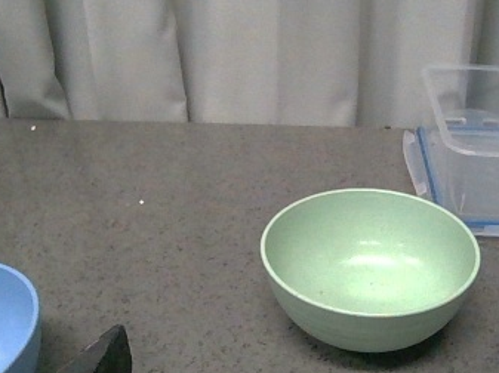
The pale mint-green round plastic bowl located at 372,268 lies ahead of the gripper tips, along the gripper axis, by 11.0in.
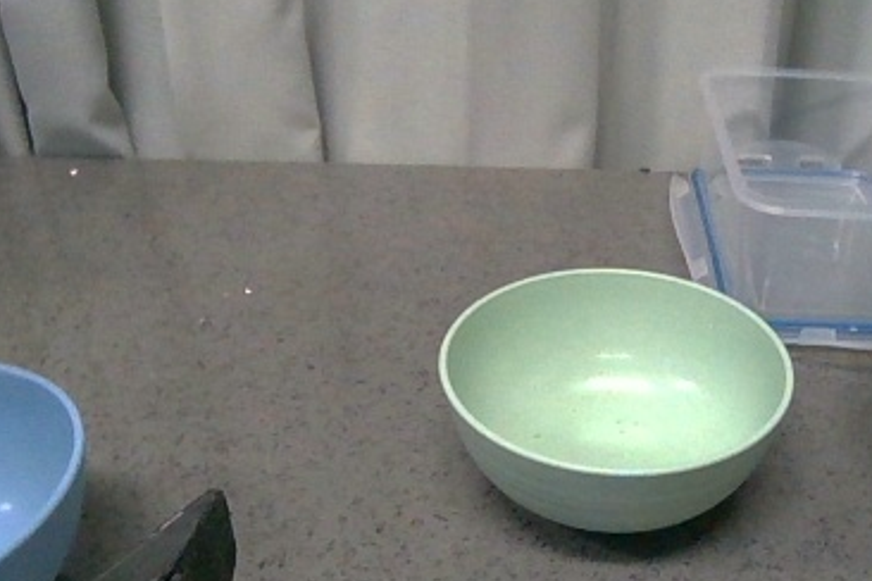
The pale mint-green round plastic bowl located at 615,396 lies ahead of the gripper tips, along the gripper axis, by 10.9in.
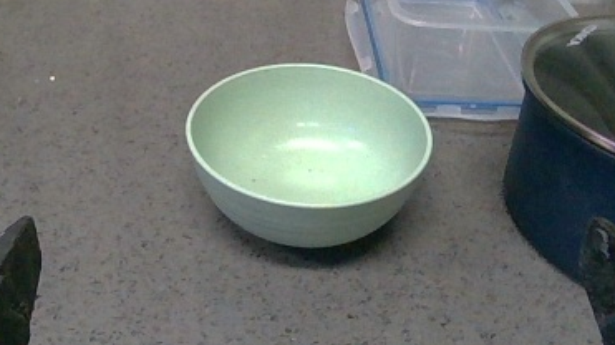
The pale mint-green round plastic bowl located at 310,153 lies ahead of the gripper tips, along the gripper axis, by 10.9in.
